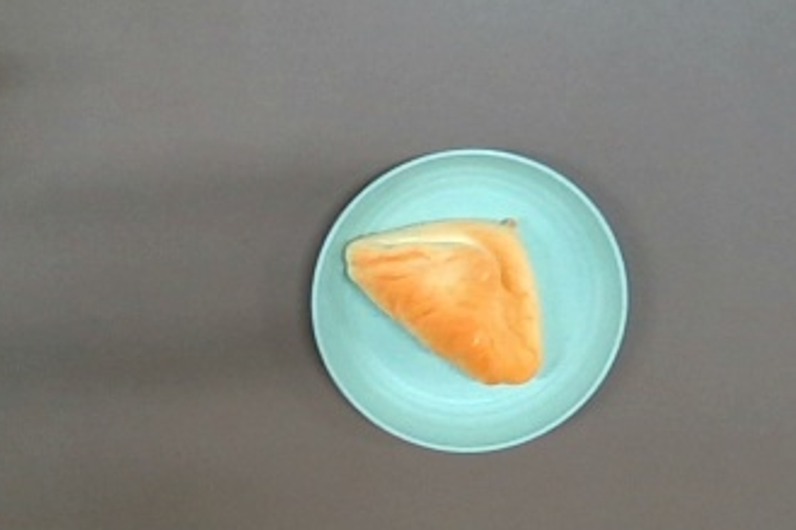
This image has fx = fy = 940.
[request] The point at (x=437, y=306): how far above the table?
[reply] 40 mm.
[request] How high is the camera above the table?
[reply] 590 mm.
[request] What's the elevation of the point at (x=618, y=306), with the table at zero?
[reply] 16 mm.
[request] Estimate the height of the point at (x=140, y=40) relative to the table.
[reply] 0 mm.
